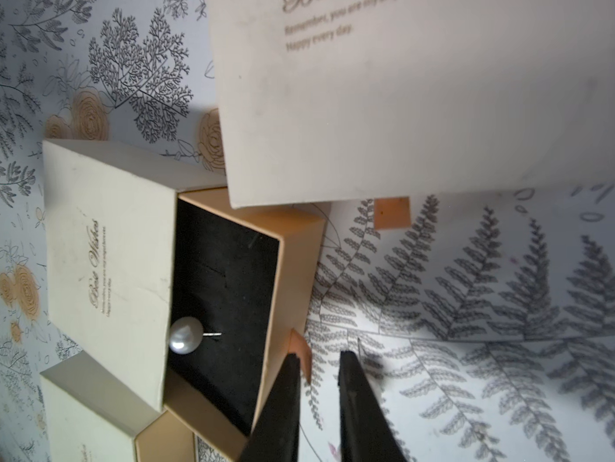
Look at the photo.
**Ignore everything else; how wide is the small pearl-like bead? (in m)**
~0.013 meters

